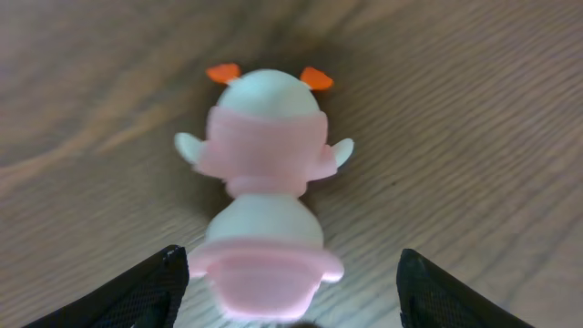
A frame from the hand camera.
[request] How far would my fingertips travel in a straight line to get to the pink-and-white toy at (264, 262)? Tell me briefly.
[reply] 0.013 m in a straight line.
